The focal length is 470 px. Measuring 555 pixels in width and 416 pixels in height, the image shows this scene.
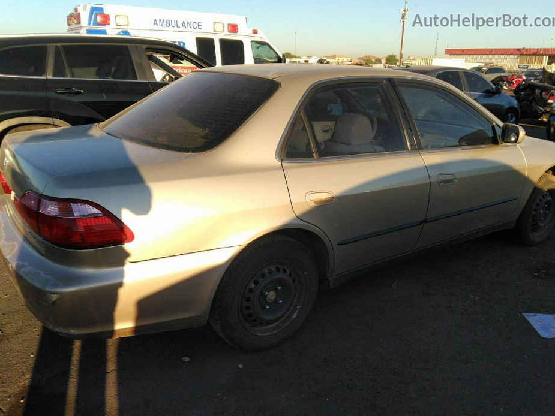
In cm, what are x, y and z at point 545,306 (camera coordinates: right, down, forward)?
(195, 71, 340)

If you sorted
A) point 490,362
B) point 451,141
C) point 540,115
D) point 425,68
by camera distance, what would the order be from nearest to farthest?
point 490,362
point 451,141
point 425,68
point 540,115

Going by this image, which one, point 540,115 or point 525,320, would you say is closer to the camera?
point 525,320

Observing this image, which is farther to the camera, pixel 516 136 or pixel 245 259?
pixel 516 136

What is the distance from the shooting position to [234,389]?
2470 millimetres

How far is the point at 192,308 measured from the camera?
2.41 metres

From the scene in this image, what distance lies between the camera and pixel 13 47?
17.4 ft

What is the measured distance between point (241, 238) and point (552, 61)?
82773 mm

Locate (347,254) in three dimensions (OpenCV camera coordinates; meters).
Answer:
(0.44, 0.30, 2.98)

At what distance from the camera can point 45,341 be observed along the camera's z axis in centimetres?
283

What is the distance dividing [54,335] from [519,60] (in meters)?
77.3

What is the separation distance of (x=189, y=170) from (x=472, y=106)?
2498mm

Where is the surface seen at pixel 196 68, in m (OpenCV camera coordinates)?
(-1.33, -2.30, 7.77)

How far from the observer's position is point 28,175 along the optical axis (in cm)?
234

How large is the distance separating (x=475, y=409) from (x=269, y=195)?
152 cm

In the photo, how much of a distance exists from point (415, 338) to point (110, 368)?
1846 mm

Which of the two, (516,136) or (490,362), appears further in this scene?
(516,136)

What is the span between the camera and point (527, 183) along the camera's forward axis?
401 cm

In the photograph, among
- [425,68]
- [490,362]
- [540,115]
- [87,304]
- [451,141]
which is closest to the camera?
[87,304]

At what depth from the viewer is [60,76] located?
548 centimetres

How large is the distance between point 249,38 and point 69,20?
13.5ft

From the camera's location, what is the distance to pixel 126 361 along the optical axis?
2681 millimetres

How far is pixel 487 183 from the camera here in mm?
3648
